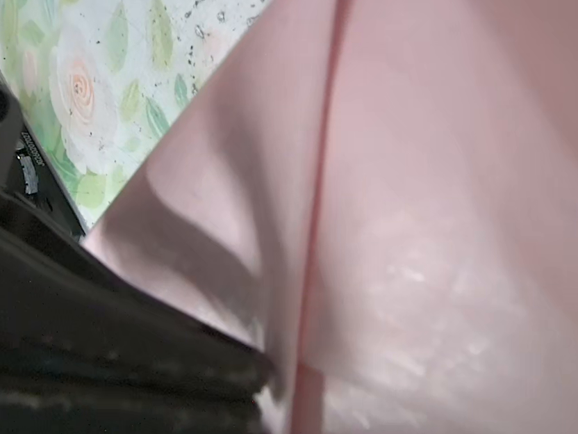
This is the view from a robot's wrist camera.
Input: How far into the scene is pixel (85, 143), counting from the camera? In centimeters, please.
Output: Pixel (85, 143) sits about 37.6 centimeters away.
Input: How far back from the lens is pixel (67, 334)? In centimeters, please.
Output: Close to 5.9 centimeters.
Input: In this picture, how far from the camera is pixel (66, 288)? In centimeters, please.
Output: The camera is 6.0 centimeters from pixel (66, 288).
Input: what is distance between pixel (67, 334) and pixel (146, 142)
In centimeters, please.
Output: ~27.8 centimeters
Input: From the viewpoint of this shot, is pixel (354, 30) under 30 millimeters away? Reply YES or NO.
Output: NO
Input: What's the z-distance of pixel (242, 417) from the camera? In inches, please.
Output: 2.8 inches from the camera.
